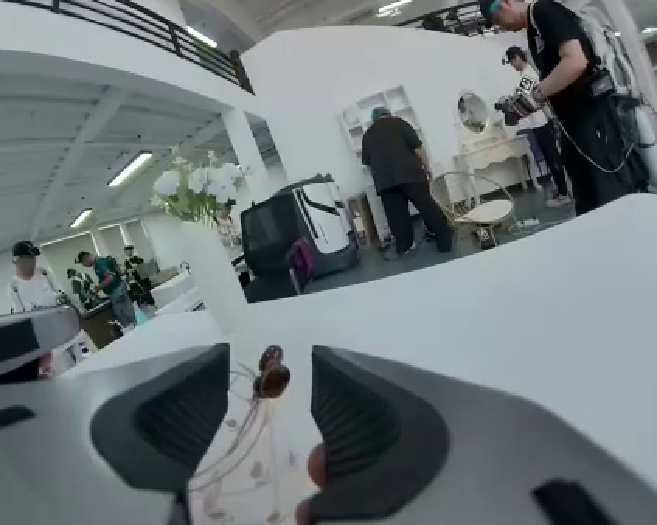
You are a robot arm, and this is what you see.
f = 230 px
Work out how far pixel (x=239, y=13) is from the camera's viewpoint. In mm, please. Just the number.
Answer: 3659
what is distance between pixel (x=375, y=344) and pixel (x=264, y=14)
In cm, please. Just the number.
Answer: 835.6
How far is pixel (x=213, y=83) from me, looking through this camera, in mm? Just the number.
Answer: 2238
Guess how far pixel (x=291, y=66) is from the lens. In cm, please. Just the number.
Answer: 302.0
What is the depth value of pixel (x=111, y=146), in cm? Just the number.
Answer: 206.0
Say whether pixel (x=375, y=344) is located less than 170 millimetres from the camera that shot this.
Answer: no
